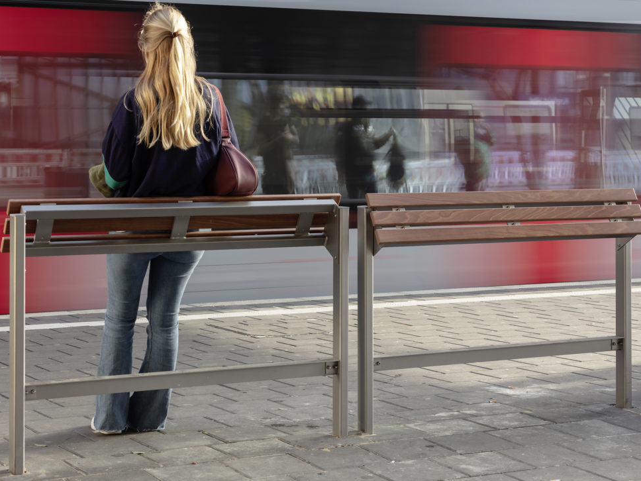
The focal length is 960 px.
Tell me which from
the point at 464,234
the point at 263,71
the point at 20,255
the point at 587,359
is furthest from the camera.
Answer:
the point at 263,71

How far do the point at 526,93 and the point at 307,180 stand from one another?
2.61m

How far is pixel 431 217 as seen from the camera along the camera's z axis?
430cm

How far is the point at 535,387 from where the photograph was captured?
5.29 m

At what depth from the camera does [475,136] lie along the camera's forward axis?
9.78 metres

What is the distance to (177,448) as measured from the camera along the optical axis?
13.3 feet

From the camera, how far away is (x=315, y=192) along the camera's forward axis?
9.22 m

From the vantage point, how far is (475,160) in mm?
9803

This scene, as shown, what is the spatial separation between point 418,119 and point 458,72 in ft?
2.14

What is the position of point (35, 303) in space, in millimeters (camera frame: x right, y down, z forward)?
(-2460, 540, 8302)

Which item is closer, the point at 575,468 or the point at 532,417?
the point at 575,468

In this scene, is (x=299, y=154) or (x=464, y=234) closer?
(x=464, y=234)

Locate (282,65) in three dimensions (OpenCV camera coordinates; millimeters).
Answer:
(-351, -1608, 8874)

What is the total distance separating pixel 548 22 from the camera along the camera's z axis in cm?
1003

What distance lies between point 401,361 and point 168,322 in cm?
106

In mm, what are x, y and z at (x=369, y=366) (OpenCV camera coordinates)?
(218, 558, 4263)

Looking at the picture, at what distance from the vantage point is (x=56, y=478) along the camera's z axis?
11.9 ft

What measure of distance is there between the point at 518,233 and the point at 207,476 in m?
1.81

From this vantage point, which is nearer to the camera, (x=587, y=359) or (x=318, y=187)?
(x=587, y=359)

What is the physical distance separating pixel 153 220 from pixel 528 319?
4.75 metres

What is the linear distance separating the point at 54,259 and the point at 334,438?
185 inches

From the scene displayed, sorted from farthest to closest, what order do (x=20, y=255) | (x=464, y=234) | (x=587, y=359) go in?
(x=587, y=359)
(x=464, y=234)
(x=20, y=255)

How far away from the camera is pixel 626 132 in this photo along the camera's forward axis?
414 inches
